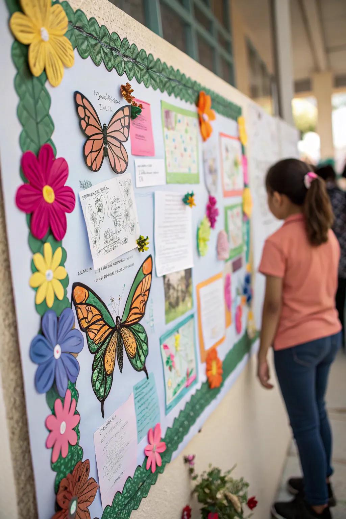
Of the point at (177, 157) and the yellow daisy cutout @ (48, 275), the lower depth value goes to the yellow daisy cutout @ (48, 275).
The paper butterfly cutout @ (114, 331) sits 1.27 metres from the camera.
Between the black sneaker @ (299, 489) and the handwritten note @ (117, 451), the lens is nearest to the handwritten note.
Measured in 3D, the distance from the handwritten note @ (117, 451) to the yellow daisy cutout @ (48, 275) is 0.44 metres.
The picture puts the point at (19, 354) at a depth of 1.05 metres.
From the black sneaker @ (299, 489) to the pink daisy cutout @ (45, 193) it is 1.91 metres.
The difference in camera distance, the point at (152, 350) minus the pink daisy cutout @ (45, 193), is 0.37 metres.
